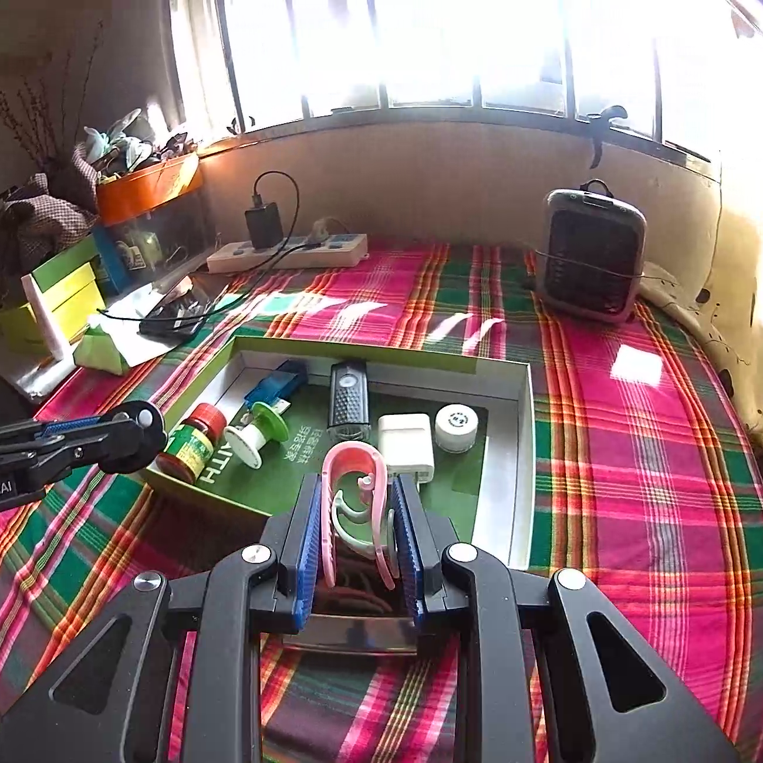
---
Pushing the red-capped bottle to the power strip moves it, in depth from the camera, farther
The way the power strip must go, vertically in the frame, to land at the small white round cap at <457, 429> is down.
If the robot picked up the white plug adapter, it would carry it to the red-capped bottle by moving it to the left in the frame.
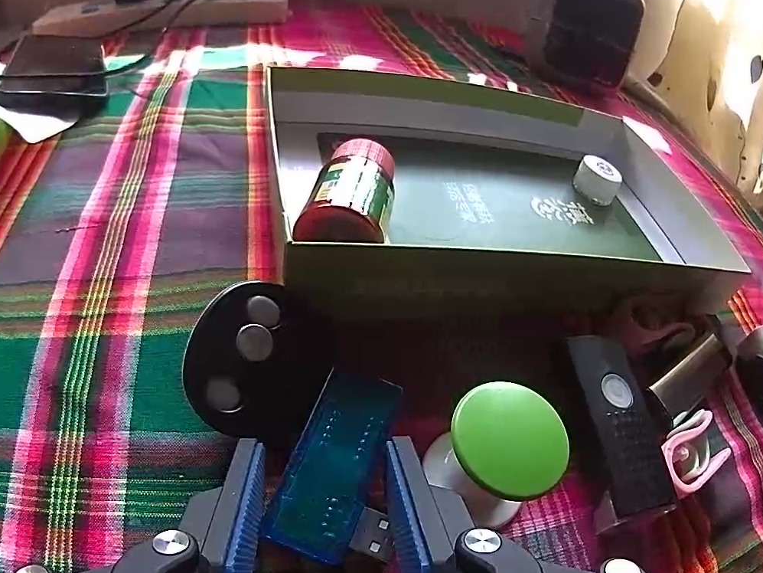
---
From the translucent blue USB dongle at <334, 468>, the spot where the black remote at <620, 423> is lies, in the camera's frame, 9 cm right, 0 cm up and 1 cm forward.
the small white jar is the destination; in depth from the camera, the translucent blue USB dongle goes farther
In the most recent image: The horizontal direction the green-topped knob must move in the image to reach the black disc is left.
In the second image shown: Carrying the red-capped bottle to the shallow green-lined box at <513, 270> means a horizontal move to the right in the frame.
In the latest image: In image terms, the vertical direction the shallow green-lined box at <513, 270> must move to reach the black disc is down.
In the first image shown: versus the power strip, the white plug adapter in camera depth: closer
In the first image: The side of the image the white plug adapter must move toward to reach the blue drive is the left.
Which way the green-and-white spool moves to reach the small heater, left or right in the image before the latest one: right.
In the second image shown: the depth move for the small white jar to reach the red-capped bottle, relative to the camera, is closer
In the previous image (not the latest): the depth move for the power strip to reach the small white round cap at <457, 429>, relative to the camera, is closer
